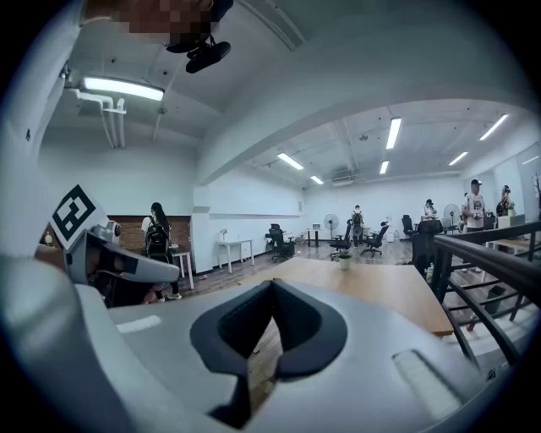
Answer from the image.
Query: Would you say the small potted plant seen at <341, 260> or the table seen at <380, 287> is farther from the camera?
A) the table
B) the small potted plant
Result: B
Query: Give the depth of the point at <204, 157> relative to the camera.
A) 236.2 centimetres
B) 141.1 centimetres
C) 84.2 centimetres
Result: A
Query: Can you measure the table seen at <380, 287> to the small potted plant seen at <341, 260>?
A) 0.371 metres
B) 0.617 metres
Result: A
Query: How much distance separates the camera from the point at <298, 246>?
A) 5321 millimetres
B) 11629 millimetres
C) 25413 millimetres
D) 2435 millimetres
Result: A
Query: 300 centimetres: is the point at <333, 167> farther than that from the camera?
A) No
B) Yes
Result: B
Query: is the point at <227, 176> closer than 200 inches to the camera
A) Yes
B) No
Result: A
